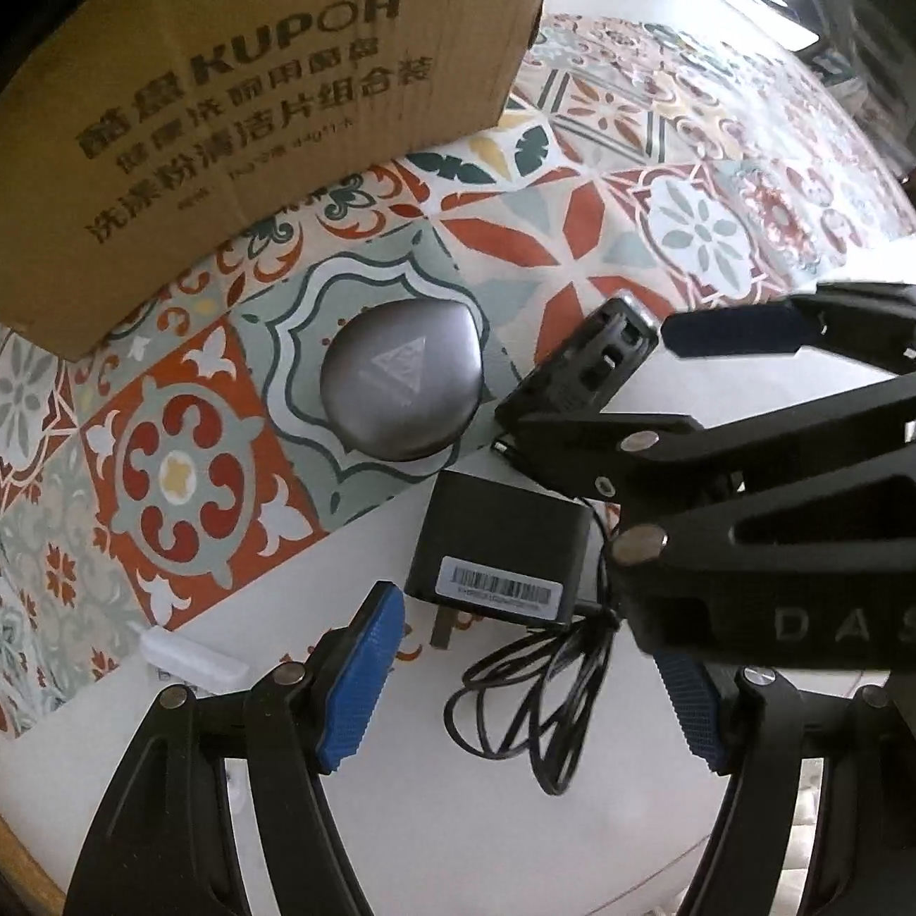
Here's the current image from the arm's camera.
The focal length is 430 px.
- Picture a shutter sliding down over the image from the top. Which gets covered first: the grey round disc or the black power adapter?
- The grey round disc
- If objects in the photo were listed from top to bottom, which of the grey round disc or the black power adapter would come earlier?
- The grey round disc
